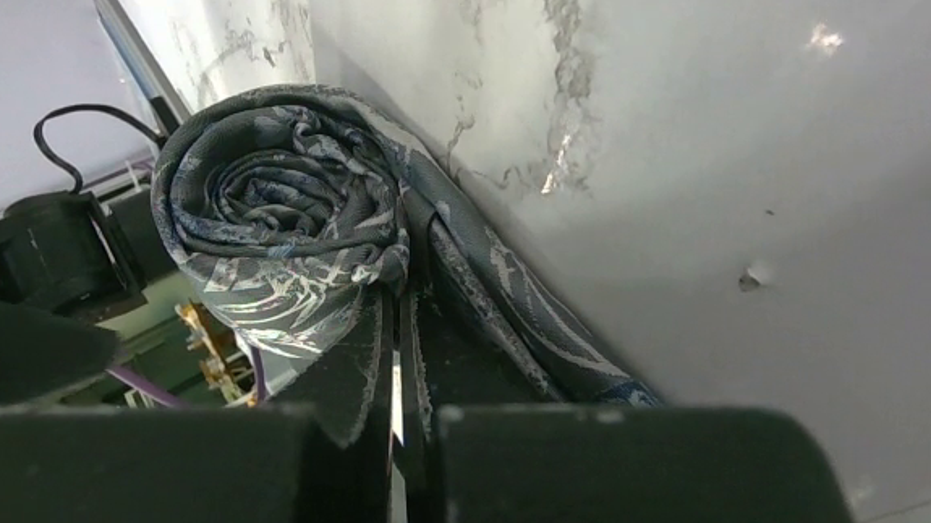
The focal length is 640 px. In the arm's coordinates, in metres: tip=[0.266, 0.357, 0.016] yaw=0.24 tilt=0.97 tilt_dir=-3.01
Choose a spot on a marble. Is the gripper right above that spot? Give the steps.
Marble: pixel (645, 21)
Going straight down, the gripper lands at: (401, 290)
Gap right in the picture ≈ 0.039 m
Gap up in the picture ≈ 0.083 m
Picture right, in the arm's axes = (cos(yaw), sin(yaw)) = (cos(0.24), sin(0.24)) = (0.971, 0.238)
Picture up, in the arm's axes = (-sin(yaw), cos(yaw)) = (-0.238, 0.971)
Move = gap right × picture right + gap up × picture up = 0.039 × (0.971, 0.238) + 0.083 × (-0.238, 0.971) = (0.018, 0.090) m
New position = tip + move = (0.266, 0.357) + (0.018, 0.090) = (0.284, 0.447) m
Length of the move = √(0.018² + 0.090²) = 0.092 m
Lined up (within 0.02 m)? 0.092 ≥ 0.02, so no
